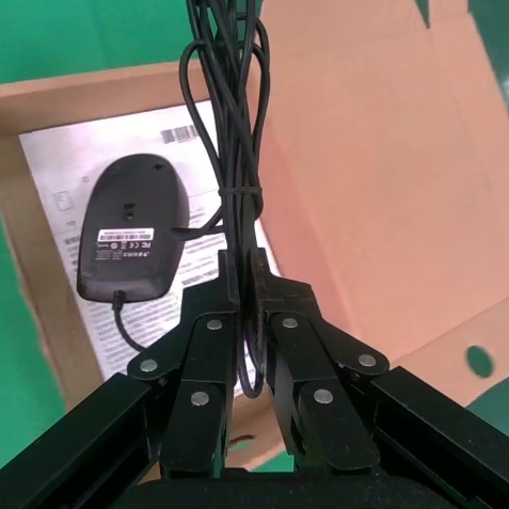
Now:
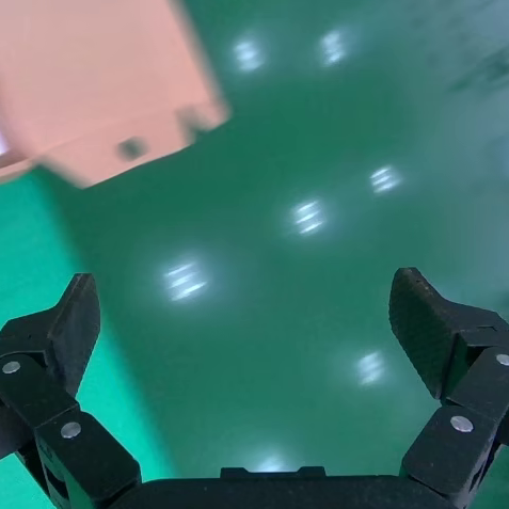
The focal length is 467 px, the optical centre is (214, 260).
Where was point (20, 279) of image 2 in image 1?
out of view
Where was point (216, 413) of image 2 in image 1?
out of view
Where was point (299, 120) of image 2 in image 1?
out of view
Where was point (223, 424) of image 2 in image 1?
out of view
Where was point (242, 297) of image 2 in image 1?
out of view
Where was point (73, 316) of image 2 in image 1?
on the gripper
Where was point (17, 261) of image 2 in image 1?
out of view
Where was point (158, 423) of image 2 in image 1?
out of view
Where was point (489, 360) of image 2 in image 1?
on the gripper
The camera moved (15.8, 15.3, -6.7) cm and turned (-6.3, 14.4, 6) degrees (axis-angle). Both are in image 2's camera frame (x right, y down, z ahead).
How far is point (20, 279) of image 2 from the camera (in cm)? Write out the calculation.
In image 1: out of view, so can't triangulate
Depth ≈ 41.2 cm
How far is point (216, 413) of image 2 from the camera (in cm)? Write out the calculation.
In image 1: out of view, so can't triangulate
Depth ≈ 52.3 cm
